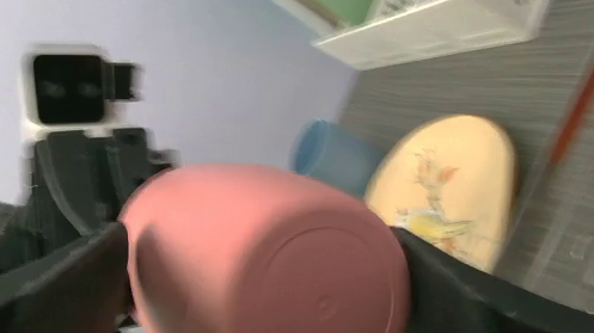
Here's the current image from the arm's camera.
Relative to the fingertips, is the blue cup near <329, 155> or the pink cup near <270, 284> nearer?
A. the pink cup
B. the blue cup
A.

